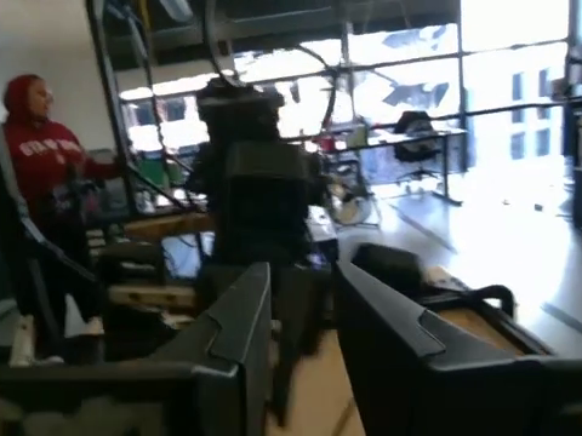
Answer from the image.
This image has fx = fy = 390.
[request] Farther one, the surface at <405, 93> or the surface at <75, 84>?
[reply] the surface at <405, 93>
[request] What is the distance between the camera and the surface at <135, 231> in m?
[reply] 1.7 m
[request] How far is the surface at <372, 53> from me, looking through this camera in m?
[reply] 4.3 m
[request] Please report the distance between the lens and the surface at <251, 182>. I need it in m.
[reply] 0.2 m
[request] how far away is the surface at <492, 227> from the camera in this shot
I need it in m.
[reply] 3.5 m
